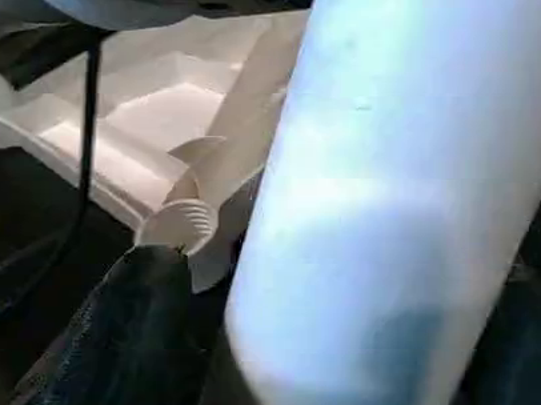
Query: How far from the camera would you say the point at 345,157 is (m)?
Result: The depth is 0.066 meters.
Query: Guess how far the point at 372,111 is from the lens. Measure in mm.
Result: It's 64 millimeters away.
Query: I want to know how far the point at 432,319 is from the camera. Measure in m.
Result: It's 0.068 meters away.
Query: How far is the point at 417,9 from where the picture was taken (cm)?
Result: Depth: 6.1 centimeters.
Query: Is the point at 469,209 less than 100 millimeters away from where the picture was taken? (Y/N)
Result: Y.
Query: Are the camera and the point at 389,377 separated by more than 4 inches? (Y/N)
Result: N.
